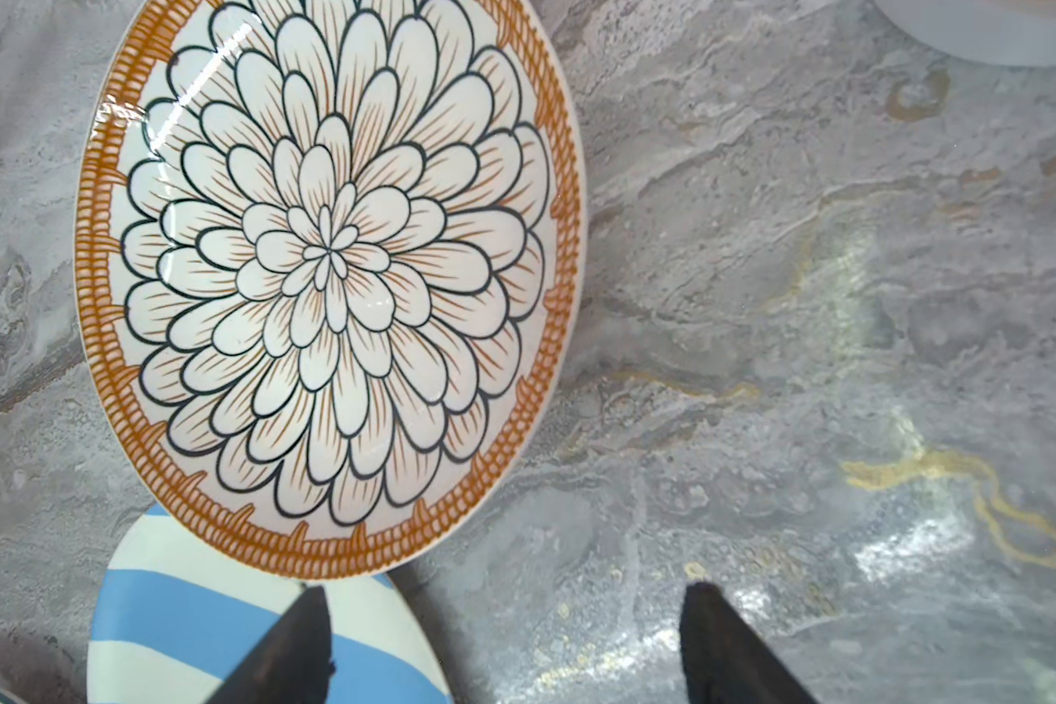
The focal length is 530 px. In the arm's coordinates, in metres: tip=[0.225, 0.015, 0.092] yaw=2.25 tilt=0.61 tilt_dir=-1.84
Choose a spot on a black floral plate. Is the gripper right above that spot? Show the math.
Black floral plate: pixel (329, 247)
Spot straight below the gripper: (596, 484)
Gap right in the picture: about -0.106 m
Gap up in the picture: about 0.078 m
Picture right, in the arm's axes = (cos(yaw), sin(yaw)) = (cos(2.25), sin(2.25)) = (-0.628, 0.778)
Picture up, in the arm's axes = (-sin(yaw), cos(yaw)) = (-0.778, -0.628)
Move = gap right * picture right + gap up * picture up = -0.106 * (-0.628, 0.778) + 0.078 * (-0.778, -0.628) = (0.006, -0.131) m
New position = tip + move = (0.225, 0.015) + (0.006, -0.131) = (0.231, -0.116) m
Length of the move = sqrt(0.006^2 + (-0.131)^2) = 0.131 m
Lined up (within 0.02 m)? 0.131 >= 0.02, so no
